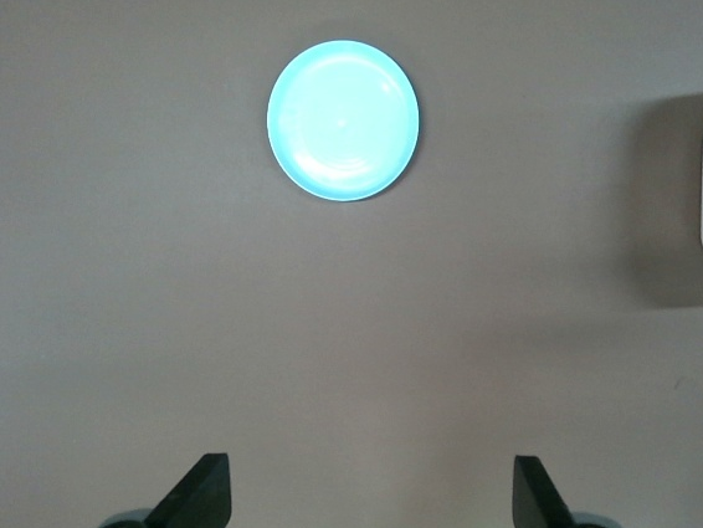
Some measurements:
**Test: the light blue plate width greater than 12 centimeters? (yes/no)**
yes

